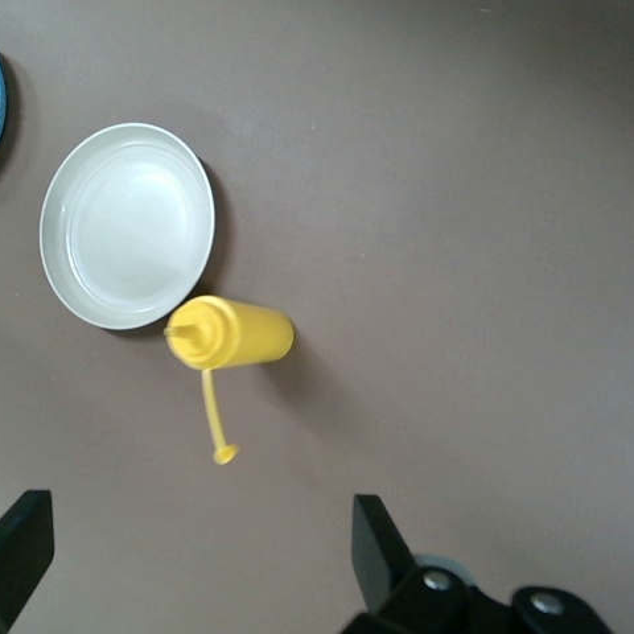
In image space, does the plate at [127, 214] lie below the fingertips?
No.
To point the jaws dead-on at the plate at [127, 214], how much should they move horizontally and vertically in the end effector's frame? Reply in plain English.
Move 0.099 meters left and 0.123 meters up.
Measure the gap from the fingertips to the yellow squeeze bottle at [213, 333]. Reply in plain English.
About 0.157 meters from the yellow squeeze bottle at [213, 333].
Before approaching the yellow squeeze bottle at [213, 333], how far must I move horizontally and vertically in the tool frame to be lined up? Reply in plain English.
The alignment correction needed for the yellow squeeze bottle at [213, 333] in the gripper's own frame is 0.005 meters left and 0.033 meters up.
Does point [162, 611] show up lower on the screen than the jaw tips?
Yes.
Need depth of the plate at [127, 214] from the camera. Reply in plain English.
Its depth is about 0.512 meters.
